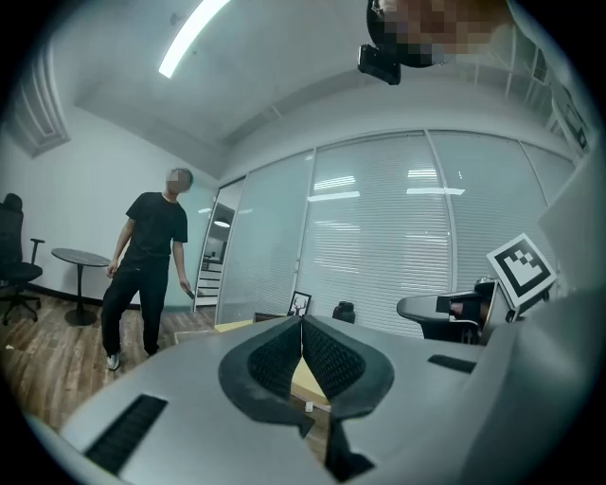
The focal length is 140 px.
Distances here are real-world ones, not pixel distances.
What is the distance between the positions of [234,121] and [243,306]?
2.825 m

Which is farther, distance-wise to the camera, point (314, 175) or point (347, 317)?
point (314, 175)

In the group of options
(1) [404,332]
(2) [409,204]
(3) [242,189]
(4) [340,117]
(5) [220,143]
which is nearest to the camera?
(1) [404,332]

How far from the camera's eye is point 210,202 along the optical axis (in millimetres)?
2329

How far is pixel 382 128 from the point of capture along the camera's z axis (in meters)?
0.968

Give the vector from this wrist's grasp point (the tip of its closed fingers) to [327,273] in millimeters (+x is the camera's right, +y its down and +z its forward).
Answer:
(172, 170, 923)

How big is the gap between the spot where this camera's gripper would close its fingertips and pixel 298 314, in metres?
1.031

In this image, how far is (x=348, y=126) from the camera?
45.18 inches

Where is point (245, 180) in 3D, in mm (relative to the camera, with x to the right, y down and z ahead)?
(-829, -913, 1906)

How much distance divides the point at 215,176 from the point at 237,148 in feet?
2.356

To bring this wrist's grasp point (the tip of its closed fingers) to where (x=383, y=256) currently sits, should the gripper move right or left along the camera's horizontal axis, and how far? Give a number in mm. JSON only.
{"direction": "right", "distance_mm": 520}

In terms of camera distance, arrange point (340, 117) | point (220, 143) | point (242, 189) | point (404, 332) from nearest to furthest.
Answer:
point (404, 332)
point (340, 117)
point (242, 189)
point (220, 143)

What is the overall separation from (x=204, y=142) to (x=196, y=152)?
289 mm

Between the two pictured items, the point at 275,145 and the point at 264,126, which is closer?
the point at 275,145

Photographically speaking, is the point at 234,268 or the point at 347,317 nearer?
the point at 347,317

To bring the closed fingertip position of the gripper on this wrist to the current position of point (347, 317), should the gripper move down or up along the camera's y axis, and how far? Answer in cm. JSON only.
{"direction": "down", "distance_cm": 38.4}

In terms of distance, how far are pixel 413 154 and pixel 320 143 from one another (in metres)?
0.869

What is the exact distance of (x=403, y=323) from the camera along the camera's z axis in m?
0.698

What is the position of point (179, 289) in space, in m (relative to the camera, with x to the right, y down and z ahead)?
(-2.096, 0.789, 1.929)

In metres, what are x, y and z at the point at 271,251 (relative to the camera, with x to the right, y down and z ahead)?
(-0.300, 0.081, 1.346)

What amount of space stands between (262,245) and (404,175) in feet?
4.555

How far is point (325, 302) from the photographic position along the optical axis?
988 mm

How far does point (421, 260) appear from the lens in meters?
0.729

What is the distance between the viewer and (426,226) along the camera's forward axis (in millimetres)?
746

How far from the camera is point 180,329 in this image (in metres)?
1.449

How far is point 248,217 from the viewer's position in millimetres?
1652

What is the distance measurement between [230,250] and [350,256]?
57.48 inches
